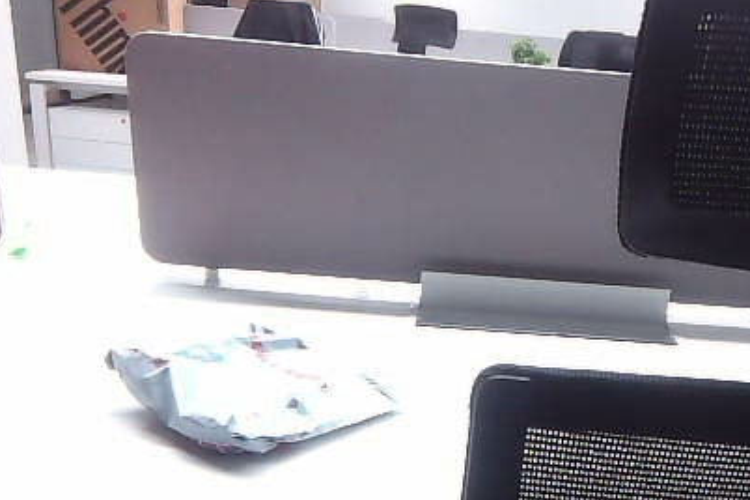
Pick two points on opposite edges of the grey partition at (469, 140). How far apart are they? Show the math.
Real size ≈ 29.3 cm
Endpoints: (460, 270), (475, 62)
Size in pixels = √((475 - 460)² + (270 - 62)²) = 209 px
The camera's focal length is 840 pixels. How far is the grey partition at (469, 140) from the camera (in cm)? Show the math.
Distance from the camera = focal length · real size / size in pixels = 840 · 29.3 / 209 = 117.8 cm
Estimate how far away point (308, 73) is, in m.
1.141
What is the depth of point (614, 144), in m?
1.193
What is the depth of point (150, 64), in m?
1.146
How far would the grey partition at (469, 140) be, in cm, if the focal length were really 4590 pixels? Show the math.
Distance from the camera = focal length · real size / size in pixels = 4590 · 29.3 / 209 = 643.5 cm
